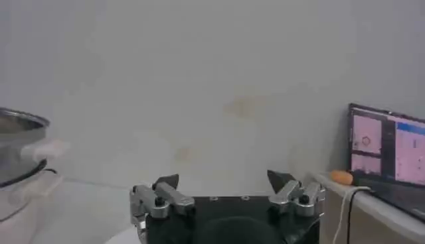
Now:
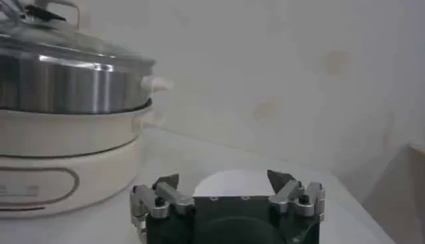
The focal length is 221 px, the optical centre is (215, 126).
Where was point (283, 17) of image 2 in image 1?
[192, 69]
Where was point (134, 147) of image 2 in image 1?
[18, 219]
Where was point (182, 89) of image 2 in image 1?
[100, 137]
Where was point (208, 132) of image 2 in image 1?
[131, 178]
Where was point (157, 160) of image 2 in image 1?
[63, 221]
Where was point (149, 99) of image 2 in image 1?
[40, 163]
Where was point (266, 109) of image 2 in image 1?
[186, 152]
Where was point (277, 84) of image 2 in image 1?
[193, 128]
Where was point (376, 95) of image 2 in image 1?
[279, 133]
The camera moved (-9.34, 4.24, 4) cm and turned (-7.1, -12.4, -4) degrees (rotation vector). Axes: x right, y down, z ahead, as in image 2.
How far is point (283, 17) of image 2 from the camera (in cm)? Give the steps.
Match in image 1: (192, 69)
Lens distortion: small
With the camera's turn undone = (192, 69) rotated by (7.1, 12.4, 4) degrees = (245, 39)
Disparity in x = 245 - 283 = -38 px
Pixels from centre = 245 - 215 = 30 px
Depth = (focal length · move right - pixels from centre · move ahead) / disparity = (221 · (-9.34) - 30 · 4) / (-38) = (-2064.14 - 120) / (-38) = -2184.14 / (-38) = 57.5 cm
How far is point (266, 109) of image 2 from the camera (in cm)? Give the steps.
Match in image 1: (186, 152)
Lens distortion: small
With the camera's turn undone = (186, 152) rotated by (7.1, 12.4, 4) degrees = (233, 124)
Disparity in x = 233 - 266 = -33 px
Pixels from centre = 233 - 215 = 18 px
Depth = (focal length · move right - pixels from centre · move ahead) / disparity = (221 · (-9.34) - 18 · 4) / (-33) = (-2064.14 - 72) / (-33) = -2136.14 / (-33) = 64.7 cm
